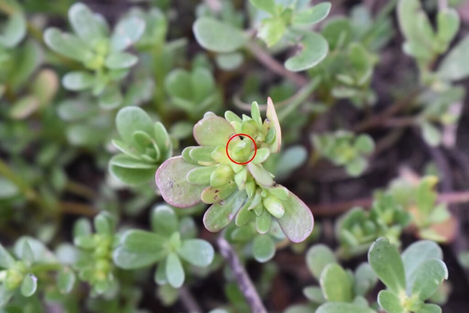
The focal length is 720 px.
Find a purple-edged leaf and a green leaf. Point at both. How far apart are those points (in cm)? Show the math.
Purple-edged leaf: at (296, 219), depth ≈ 20.9 cm
Green leaf: at (387, 265), depth ≈ 22.9 cm
Difference in the image plane ≈ 3.5 cm
Depth difference = 22.9 - 20.9 = 2.0 cm
Straight-line distance = √(difference in the image plane² + depth difference²) = √(3.5² + 2.0²) = 4.0 cm
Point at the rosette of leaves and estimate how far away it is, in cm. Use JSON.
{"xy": [233, 177], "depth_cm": 20.9}
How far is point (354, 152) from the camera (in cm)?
29.4
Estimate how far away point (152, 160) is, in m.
0.239
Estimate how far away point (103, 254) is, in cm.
25.5
